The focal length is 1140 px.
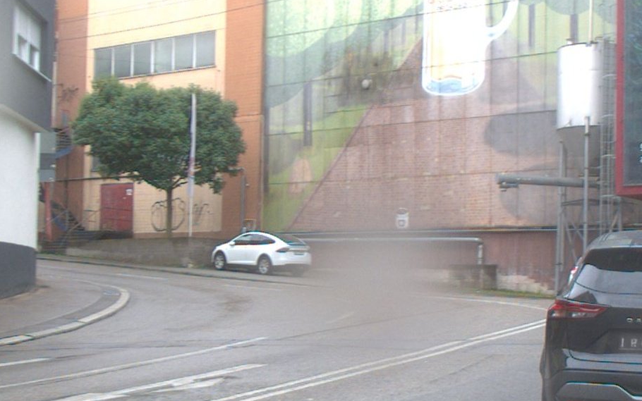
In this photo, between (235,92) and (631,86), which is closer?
(631,86)

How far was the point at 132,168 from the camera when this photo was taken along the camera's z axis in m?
51.0

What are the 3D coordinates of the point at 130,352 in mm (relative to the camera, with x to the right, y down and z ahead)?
(-2656, 2024, 15836)

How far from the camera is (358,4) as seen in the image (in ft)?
176

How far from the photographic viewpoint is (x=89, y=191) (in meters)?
63.3

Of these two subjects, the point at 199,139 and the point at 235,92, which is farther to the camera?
the point at 235,92

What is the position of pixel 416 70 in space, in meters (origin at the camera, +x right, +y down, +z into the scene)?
(4.28, -5.54, 51.31)

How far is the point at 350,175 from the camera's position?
53282mm

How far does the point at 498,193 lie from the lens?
4872 centimetres

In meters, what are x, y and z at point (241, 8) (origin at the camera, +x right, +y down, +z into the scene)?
(-3.99, -9.21, 57.66)

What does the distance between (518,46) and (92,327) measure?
31053mm

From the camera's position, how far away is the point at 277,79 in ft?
185

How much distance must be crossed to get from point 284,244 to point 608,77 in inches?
555

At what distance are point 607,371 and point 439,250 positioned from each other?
42.3m

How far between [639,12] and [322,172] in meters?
20.9

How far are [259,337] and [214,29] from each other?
42.4 meters

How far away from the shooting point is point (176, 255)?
50201mm

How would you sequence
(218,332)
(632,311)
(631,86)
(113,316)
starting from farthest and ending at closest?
(631,86)
(113,316)
(218,332)
(632,311)

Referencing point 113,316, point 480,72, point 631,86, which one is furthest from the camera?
point 480,72

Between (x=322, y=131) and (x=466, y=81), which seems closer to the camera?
(x=466, y=81)

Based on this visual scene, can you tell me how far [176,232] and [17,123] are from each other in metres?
33.3

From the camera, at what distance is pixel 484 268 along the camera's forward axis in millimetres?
47214

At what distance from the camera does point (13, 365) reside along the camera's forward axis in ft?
49.4
